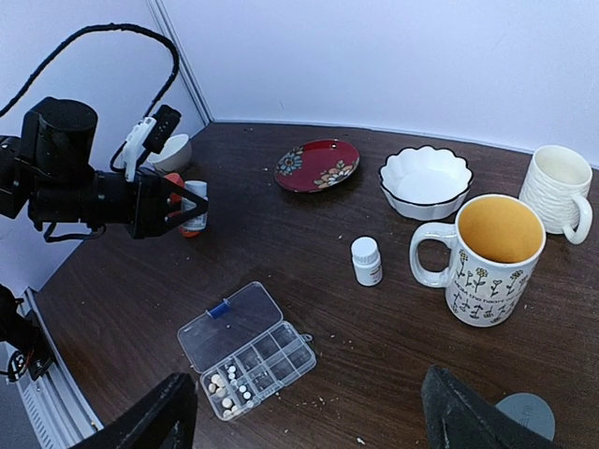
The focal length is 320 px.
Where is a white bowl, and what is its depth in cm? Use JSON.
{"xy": [425, 181], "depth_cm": 46.2}
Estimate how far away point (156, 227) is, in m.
0.322
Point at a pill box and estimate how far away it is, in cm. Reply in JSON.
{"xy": [244, 334], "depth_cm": 36.8}
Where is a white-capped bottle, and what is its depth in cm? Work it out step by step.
Position in the image: (365, 248)
Opposite edges: (353, 263), (380, 259)
Size in the image = √((380 - 353)² + (263 - 259)²) = 27 px
True size ≈ 3.1 cm
Distance from the camera = focal length · true size / size in the image = 320 · 3.1 / 27 = 36.7 cm
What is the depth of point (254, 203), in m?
0.557
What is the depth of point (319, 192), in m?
0.532
